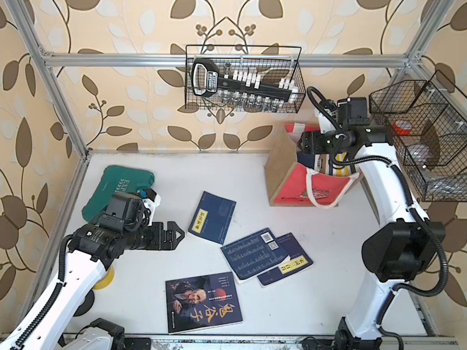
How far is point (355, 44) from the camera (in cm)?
90.4
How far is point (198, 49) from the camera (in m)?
0.92
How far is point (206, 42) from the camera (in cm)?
90.0
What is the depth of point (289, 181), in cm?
93.3
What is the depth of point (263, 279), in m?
0.87
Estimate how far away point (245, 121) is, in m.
1.13
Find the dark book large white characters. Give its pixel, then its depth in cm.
(192, 303), 82.2 cm
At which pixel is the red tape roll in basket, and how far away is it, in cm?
(403, 127), 81.6 cm
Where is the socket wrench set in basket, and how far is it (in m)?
(210, 78), 0.862 m
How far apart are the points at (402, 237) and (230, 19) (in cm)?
72.8
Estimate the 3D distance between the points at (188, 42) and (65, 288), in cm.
75.5
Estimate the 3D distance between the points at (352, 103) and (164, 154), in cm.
75.7
